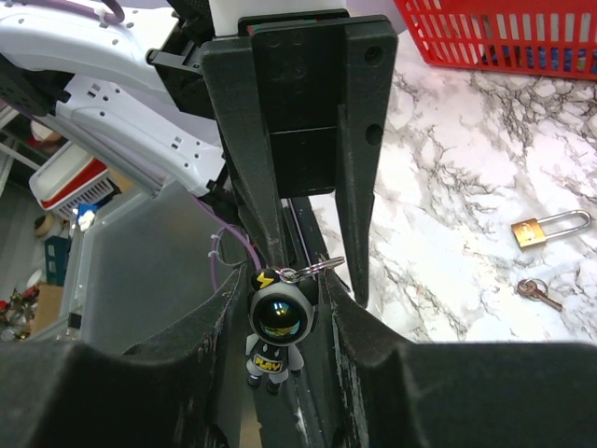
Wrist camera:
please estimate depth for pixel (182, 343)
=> 7.5 cm
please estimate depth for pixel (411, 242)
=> 47.6 cm
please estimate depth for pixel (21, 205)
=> 250.0 cm
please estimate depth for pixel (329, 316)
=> 9.5 cm
